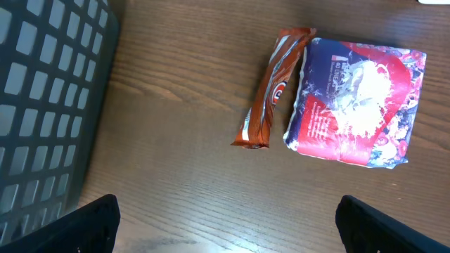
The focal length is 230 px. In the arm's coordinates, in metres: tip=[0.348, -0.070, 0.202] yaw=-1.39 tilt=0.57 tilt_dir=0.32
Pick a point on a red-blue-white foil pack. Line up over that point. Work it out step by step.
Red-blue-white foil pack: at (350, 127)
Where the gripper would land: (239, 169)
Gap right in the image ≈ 0.119 m
Gap up in the image ≈ 0.050 m
Image right, in the arm's axes = (cos(yaw), sin(yaw)) = (cos(-1.39), sin(-1.39)) = (0.180, -0.984)
Image up, in the arm's axes = (-sin(yaw), cos(yaw)) = (0.984, 0.180)
Move = gap right × image right + gap up × image up = 0.119 × (0.180, -0.984) + 0.050 × (0.984, 0.180) = (0.071, -0.108) m
Target = tip + move = (0.348, -0.070) + (0.071, -0.108) = (0.419, -0.178) m
Distance to move = √(0.071² + (-0.108)²) = 0.129 m
Already lined up (within 0.02 m)? 0.129 ≥ 0.02, so no
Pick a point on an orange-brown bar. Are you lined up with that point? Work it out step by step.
Orange-brown bar: at (252, 138)
Where the gripper would land: (239, 169)
Gap right in the image ≈ 0.017 m
Gap up in the image ≈ 0.041 m
Image right, in the arm's axes = (cos(yaw), sin(yaw)) = (cos(-1.39), sin(-1.39)) = (0.180, -0.984)
Image up, in the arm's axes = (-sin(yaw), cos(yaw)) = (0.984, 0.180)
Move = gap right × image right + gap up × image up = 0.017 × (0.180, -0.984) + 0.041 × (0.984, 0.180) = (0.043, -0.009) m
Target = tip + move = (0.348, -0.070) + (0.043, -0.009) = (0.391, -0.079) m
Distance to move = √(0.043² + (-0.009)²) = 0.044 m
Lined up (within 0.02 m)? 0.044 ≥ 0.02, so no
